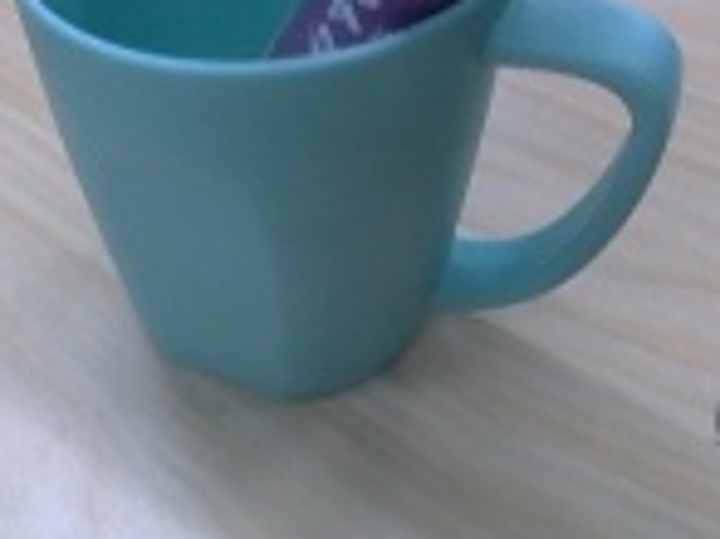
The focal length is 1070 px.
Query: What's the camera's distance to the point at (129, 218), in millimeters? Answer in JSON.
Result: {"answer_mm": 192}
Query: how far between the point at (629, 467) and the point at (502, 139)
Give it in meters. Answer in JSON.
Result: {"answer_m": 0.098}
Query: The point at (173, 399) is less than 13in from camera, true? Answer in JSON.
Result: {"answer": true}
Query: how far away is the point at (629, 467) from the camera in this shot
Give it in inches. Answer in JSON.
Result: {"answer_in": 8.8}
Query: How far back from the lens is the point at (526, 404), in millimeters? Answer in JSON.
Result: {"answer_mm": 234}
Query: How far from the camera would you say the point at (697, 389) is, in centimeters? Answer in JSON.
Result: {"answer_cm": 23.7}
